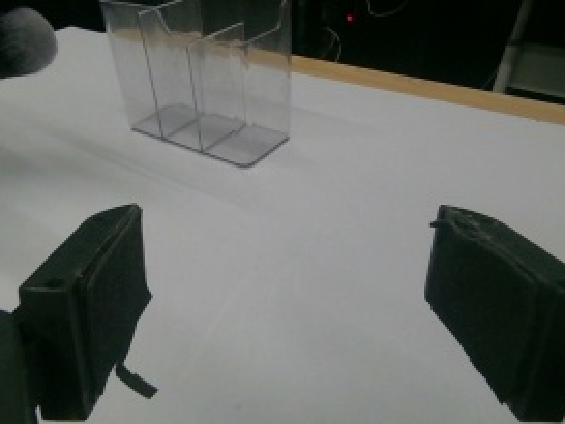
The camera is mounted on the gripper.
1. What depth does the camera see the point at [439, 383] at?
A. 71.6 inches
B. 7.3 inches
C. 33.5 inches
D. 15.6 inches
B. 7.3 inches
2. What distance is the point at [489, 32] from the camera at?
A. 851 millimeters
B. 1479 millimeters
B. 1479 millimeters
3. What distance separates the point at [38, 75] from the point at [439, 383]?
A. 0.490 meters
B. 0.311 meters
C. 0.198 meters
A. 0.490 meters
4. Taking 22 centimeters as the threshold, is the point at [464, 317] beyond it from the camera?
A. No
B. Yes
A. No
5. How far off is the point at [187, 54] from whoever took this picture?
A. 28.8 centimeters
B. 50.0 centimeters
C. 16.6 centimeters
A. 28.8 centimeters
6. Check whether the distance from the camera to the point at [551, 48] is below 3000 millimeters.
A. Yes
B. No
A. Yes
